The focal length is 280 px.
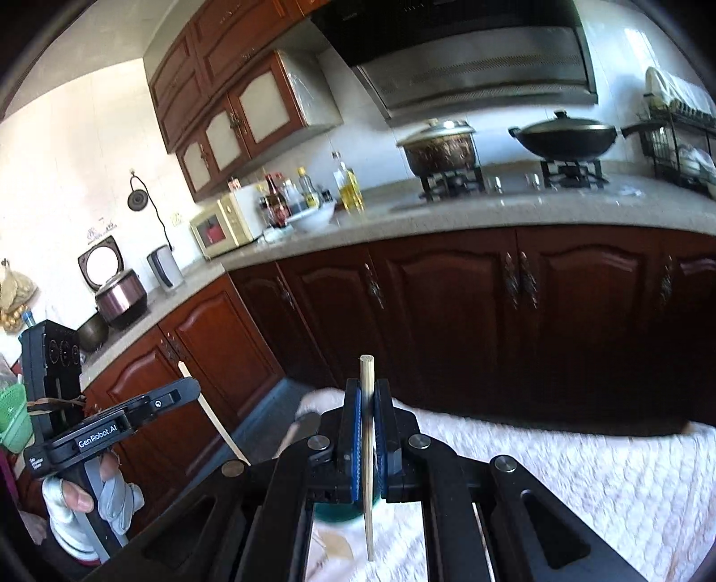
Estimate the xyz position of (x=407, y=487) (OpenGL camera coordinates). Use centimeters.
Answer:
(1.3, -4.8, -6.8)

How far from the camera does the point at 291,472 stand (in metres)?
0.07

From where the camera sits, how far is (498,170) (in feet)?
2.86

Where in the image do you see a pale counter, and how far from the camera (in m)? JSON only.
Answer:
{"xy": [447, 210], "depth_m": 0.568}

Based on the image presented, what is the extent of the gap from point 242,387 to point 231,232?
2.657 ft

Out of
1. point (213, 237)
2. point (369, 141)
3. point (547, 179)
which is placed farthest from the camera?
point (213, 237)

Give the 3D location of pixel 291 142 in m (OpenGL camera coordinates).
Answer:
(-0.331, 0.845, -1.103)

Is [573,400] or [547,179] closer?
[547,179]

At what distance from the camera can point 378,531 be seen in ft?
1.05

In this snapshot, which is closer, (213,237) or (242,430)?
(242,430)

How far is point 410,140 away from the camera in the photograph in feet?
2.16

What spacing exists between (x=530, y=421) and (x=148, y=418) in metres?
1.06

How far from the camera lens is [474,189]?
2.209ft

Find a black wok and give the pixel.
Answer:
(568, 139)

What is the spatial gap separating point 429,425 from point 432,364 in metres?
0.52

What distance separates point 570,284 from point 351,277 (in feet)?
2.05

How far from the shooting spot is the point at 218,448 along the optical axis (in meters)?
1.16

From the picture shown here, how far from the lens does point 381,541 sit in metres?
0.30

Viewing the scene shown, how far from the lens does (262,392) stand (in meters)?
1.41

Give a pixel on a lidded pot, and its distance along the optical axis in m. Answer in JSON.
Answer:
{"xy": [438, 147], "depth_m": 0.635}
